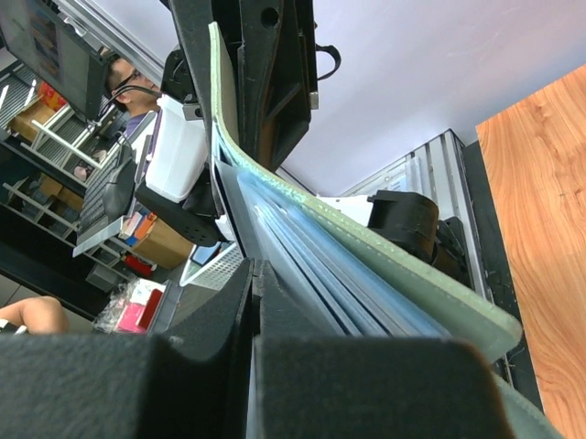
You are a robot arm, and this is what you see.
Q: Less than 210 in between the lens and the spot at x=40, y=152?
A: Yes
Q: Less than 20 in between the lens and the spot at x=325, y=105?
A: No
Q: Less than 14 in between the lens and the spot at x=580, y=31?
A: No
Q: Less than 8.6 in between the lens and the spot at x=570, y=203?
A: No
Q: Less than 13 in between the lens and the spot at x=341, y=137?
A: No
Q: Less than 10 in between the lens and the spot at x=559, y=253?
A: No
